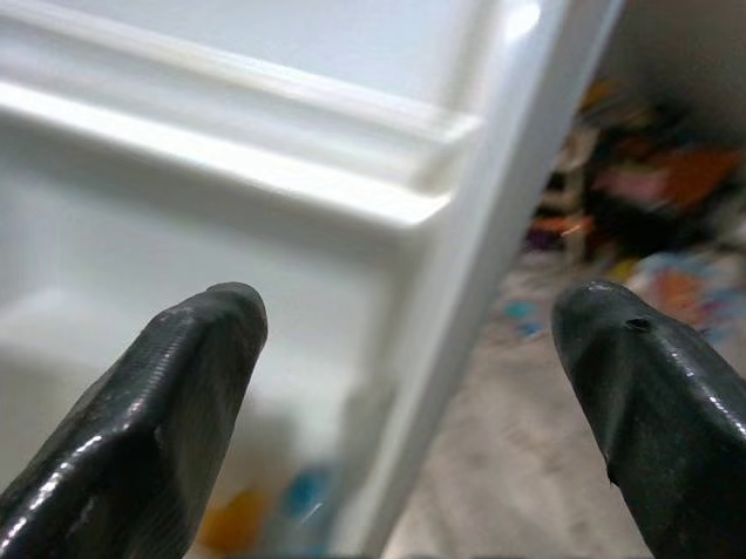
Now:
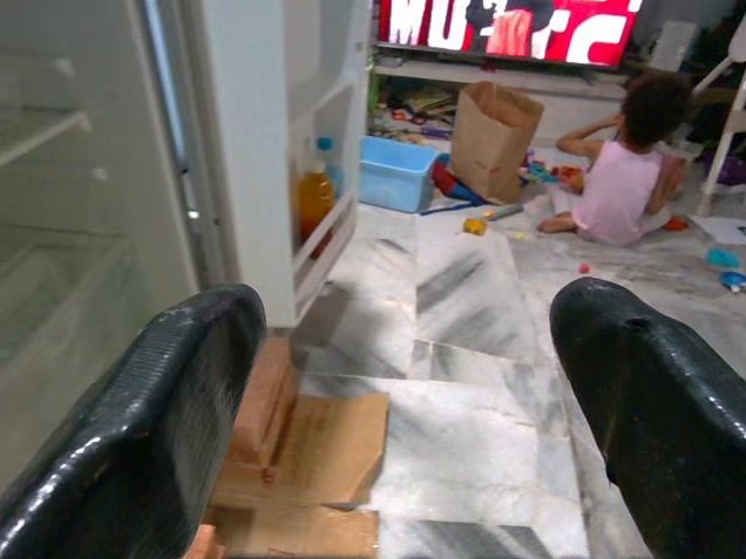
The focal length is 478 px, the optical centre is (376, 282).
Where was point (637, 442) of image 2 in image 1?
on the gripper
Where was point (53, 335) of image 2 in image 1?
out of view
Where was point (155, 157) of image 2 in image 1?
out of view
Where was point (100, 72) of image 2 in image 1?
out of view
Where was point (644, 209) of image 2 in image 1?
hidden
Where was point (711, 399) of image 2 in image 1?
on the gripper
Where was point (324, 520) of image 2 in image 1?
out of view
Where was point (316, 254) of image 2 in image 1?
hidden
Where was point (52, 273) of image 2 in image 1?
out of view
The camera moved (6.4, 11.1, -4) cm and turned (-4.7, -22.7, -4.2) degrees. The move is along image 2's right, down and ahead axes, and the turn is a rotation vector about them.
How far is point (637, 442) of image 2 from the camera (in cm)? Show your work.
Same point in image 1: it moves with the camera, so can't triangulate
Depth by eye ≈ 7.4 cm
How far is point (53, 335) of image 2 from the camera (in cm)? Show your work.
Same point in image 1: out of view, so can't triangulate
Depth by eye ≈ 55.0 cm
